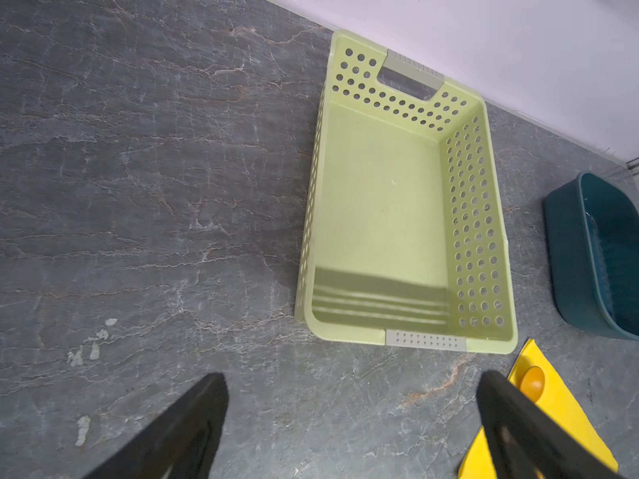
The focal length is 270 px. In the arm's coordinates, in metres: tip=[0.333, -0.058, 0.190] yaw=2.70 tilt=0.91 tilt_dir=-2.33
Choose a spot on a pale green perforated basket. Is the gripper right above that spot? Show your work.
Pale green perforated basket: pixel (473, 208)
Where the gripper would land: (271, 366)
Gap right in the image ≈ 0.218 m
Gap up in the image ≈ 0.164 m
Image right, in the arm's axes = (cos(yaw), sin(yaw)) = (cos(2.70), sin(2.70)) = (-0.904, 0.427)
Image up, in the arm's axes = (-sin(yaw), cos(yaw)) = (-0.427, -0.904)
Move = gap right × image right + gap up × image up = 0.218 × (-0.904, 0.427) + 0.164 × (-0.427, -0.904) = (-0.267, -0.055) m
New position = tip + move = (0.333, -0.058) + (-0.267, -0.055) = (0.066, -0.113) m
Distance to move = √((-0.267)² + (-0.055)²) = 0.273 m
Lined up (within 0.02 m)? 0.273 ≥ 0.02, so no
